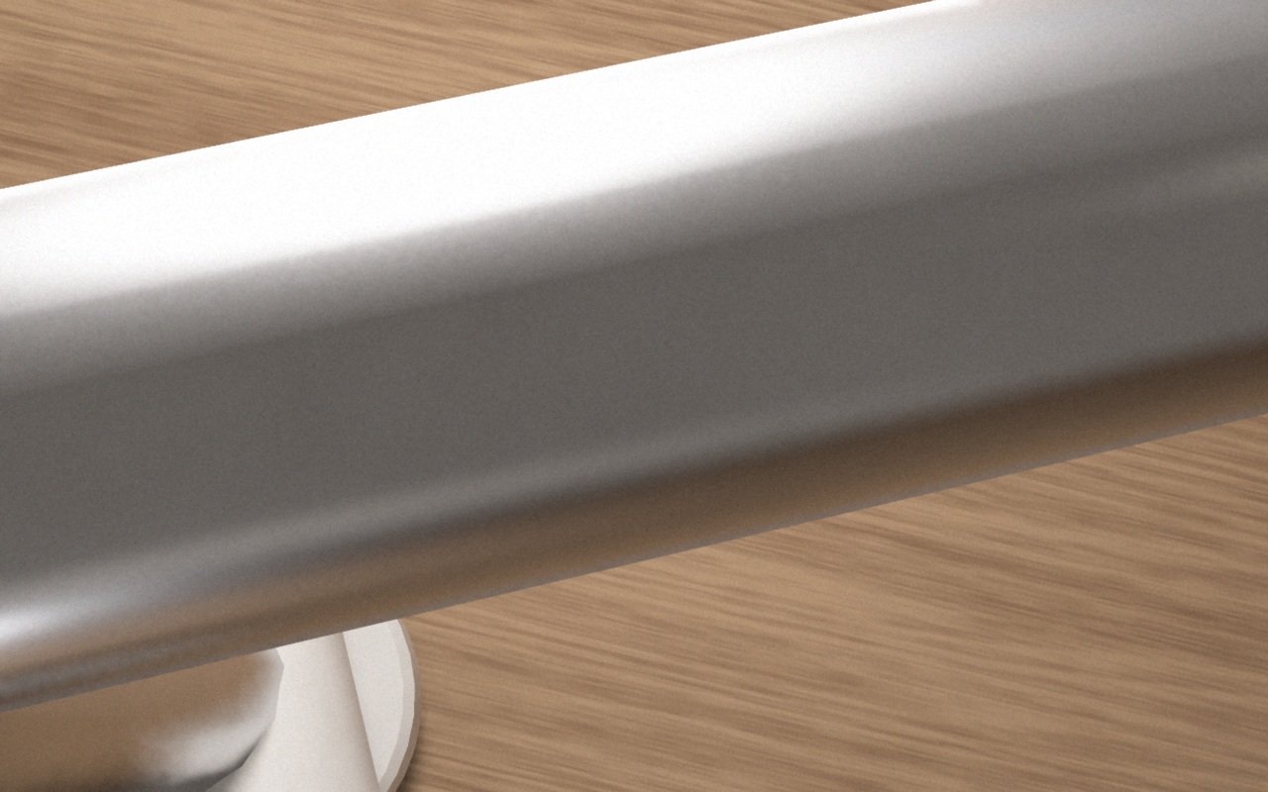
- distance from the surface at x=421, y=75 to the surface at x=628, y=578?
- 9.2 in
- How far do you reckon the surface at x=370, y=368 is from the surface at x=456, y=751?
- 21.6 in
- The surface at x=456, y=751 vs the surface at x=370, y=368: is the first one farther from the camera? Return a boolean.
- true
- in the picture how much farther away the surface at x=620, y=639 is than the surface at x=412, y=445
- 21.0 in
